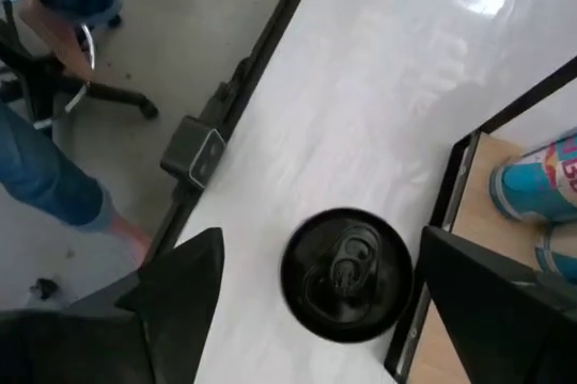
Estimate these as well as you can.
distance from fingertips to the slim blue-and-silver Red Bull can located at (546, 187):
6.6 inches
